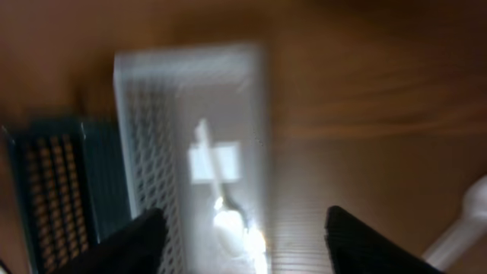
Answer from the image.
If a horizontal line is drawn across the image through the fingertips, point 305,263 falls below it.
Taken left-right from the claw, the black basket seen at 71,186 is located 0.218 metres to the left.
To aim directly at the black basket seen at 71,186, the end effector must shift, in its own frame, down.
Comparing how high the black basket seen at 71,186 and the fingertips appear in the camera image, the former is higher.
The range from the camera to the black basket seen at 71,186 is 0.313 metres.
